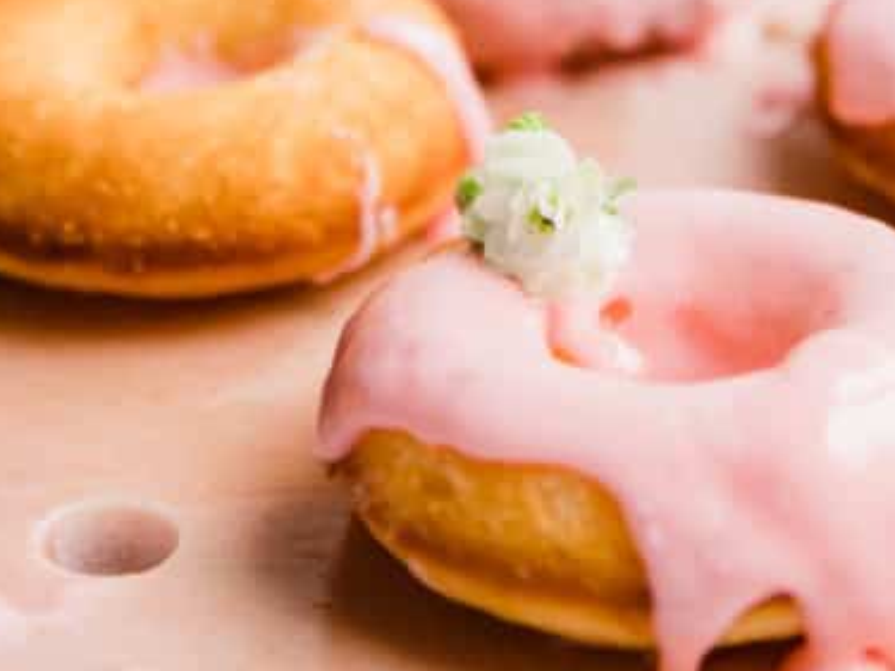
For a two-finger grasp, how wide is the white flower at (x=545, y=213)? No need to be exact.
About 18 millimeters
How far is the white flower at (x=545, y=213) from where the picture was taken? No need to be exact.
About 560 millimeters
